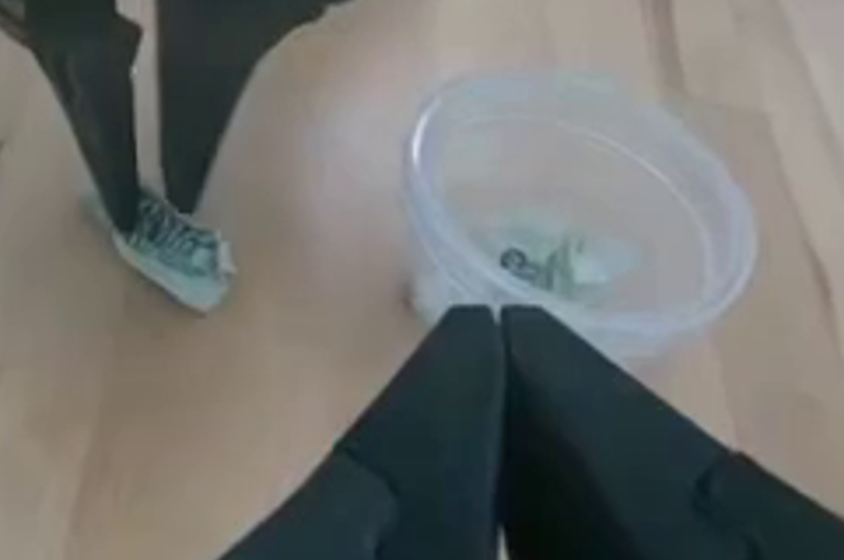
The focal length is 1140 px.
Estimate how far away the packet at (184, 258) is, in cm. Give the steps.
True span ≈ 3.2 cm
Edge pixels: (138, 225), (227, 288)
Apparent span = sqrt((227 - 138)^2 + (288 - 225)^2) = 109 px
Distance from the camera = focal length * true span / apparent span = 1140 * 3.2 / 109 = 33.5 cm
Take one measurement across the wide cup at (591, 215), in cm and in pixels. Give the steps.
True span ≈ 10.4 cm
Edge pixels: (404, 175), (753, 251)
Apparent span = sqrt((753 - 404)^2 + (251 - 175)^2) = 357 px
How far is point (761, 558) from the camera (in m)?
0.06
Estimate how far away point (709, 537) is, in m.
0.07
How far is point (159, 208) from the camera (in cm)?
34.5
